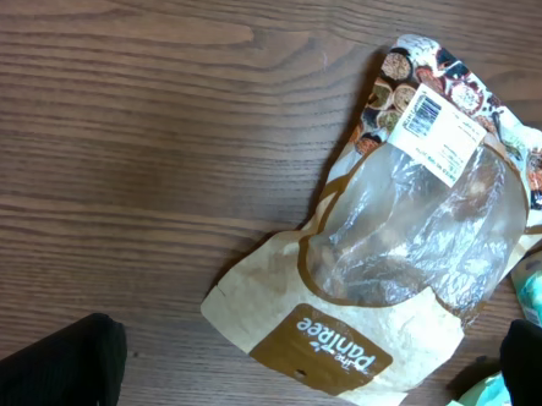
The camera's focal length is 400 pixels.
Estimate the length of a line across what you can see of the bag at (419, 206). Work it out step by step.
True size ≈ 21.2 cm
Edge pixels: (277, 371), (504, 108)
Size in the image = √((504 − 277)² + (371 − 108)²) = 347 px
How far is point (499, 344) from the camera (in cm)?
28.7
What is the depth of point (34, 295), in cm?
25.3
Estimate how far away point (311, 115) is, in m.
0.260
